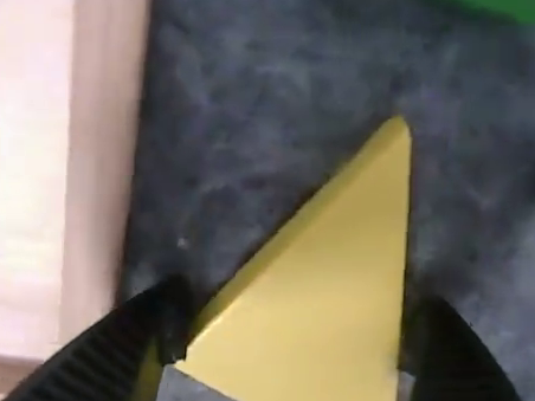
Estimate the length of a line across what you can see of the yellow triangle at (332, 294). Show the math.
Physical size ≈ 3.5 cm
Edges: (224, 288), (401, 299)
Size in the image = √((401 − 224)² + (299 − 288)²) = 177 px
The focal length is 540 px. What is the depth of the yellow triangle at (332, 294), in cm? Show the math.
Depth = focal length × physical size ÷ size in the image = 540 × 3.5 ÷ 177 = 10.7 cm
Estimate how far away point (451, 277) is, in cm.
11.3
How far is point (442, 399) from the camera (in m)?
0.088
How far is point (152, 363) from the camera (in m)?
0.107
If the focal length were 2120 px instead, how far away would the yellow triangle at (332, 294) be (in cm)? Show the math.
Depth = focal length × physical size ÷ size in the image = 2120 × 3.5 ÷ 177 = 41.9 cm
